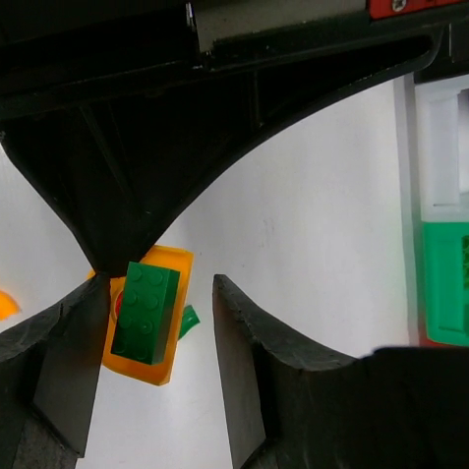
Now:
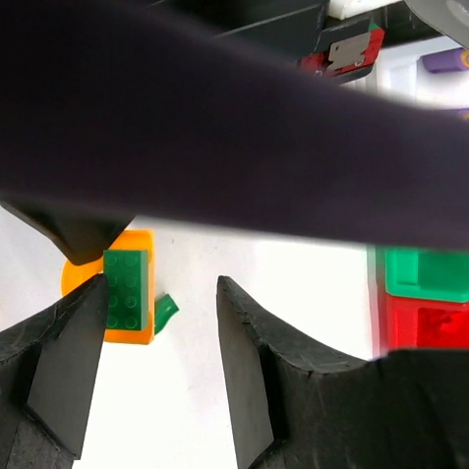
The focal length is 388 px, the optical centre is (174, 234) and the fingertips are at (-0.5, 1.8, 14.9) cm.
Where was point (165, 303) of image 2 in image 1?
[187, 313]
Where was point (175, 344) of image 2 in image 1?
[194, 361]
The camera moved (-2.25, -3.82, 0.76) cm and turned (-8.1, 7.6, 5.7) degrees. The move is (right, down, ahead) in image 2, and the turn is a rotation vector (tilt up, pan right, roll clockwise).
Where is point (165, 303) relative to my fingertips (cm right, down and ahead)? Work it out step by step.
Match in image 1: (187, 313)
Lens distortion: small
With the camera's turn undone = (187, 313) rotated by (8.1, -7.6, -5.7) degrees = (141, 258)
Shift in y = 258 - 303 = -45 px
Pixels from centre = 258 - 234 = 24 px
Depth = (focal length * move down - pixels from centre * move ahead) / shift = (388 * (-3.82) - 24 * 0.76) / (-45) = (-1482.16 - 18.24) / (-45) = -1500.4 / (-45) = 33.3 cm
Right of the camera = (x - centre x) * depth / focal length = (165 - 174) * 33.3 / 388 = -0.8 cm
Down from the camera = (y - centre y) * depth / focal length = (303 - 234) * 33.3 / 388 = 5.9 cm
From the fingertips = (right, down, depth) - fingertips = (-0.8, 5.9, 33.3) - (-0.5, 1.8, 14.9) = (-0.3, 4.1, 18.4) cm
Between the fingers? no
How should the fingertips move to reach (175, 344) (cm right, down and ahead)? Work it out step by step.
Match in image 1: (194, 361)
Lens distortion: small
With the camera's turn undone = (194, 361) rotated by (8.1, -7.6, -5.7) degrees = (152, 303)
Shift in y = 303 - 344 = -41 px
Pixels from centre = 303 - 234 = 69 px
Depth = (focal length * move down - pixels from centre * move ahead) / shift = (388 * (-3.82) - 69 * 0.76) / (-41) = (-1482.16 - 52.44) / (-41) = -1534.6 / (-41) = 37.4 cm
Right of the camera = (x - centre x) * depth / focal length = (175 - 174) * 37.4 / 388 = 0.1 cm
Down from the camera = (y - centre y) * depth / focal length = (344 - 234) * 37.4 / 388 = 10.6 cm
From the fingertips = (right, down, depth) - fingertips = (0.1, 10.6, 37.4) - (-0.5, 1.8, 14.9) = (0.6, 8.8, 22.5) cm
Between the fingers? no
